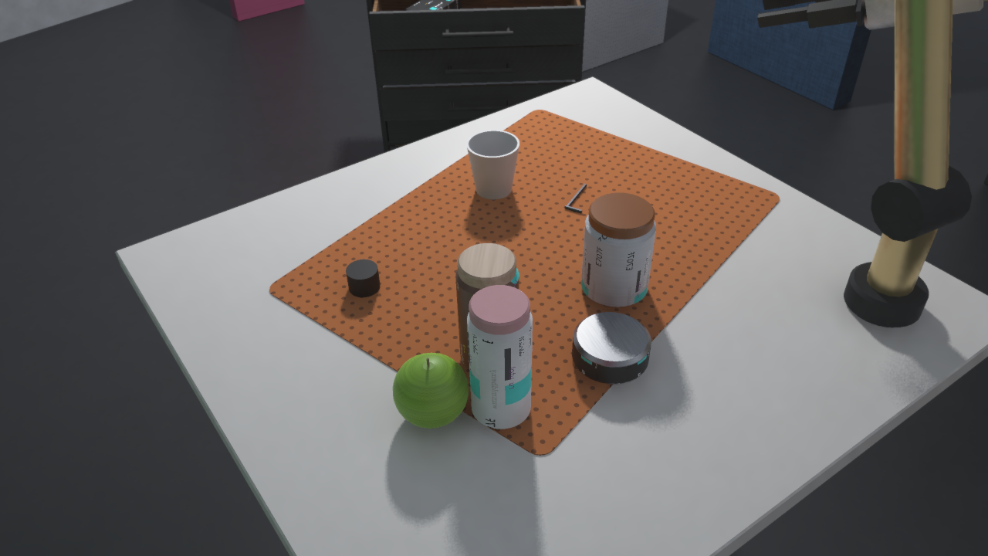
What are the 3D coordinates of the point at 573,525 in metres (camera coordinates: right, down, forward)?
(0.074, 0.228, 0.761)

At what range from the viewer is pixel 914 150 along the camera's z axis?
2.781ft

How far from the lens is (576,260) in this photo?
1055 millimetres

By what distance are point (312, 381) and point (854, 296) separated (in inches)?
24.74

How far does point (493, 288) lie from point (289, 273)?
1.199ft

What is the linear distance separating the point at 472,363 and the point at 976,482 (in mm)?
1185

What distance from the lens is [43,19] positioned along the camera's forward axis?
3139 mm

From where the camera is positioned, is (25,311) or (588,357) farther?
(25,311)

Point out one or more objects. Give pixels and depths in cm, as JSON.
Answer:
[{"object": "can", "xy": [611, 347], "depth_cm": 88.5}, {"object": "hex key", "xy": [573, 199], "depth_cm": 115.3}]

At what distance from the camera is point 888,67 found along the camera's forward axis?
109.67 inches

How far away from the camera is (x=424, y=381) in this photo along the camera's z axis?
2.649 feet

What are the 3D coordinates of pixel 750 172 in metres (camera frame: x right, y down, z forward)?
(0.376, -0.154, 1.208)

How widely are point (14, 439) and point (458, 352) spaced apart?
1.161 metres

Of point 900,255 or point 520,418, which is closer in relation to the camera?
point 520,418

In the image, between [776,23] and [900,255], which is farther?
[776,23]

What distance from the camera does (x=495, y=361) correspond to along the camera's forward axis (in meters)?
0.776

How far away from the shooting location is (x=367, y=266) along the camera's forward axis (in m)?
1.006

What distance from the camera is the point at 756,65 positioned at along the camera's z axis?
107.97 inches
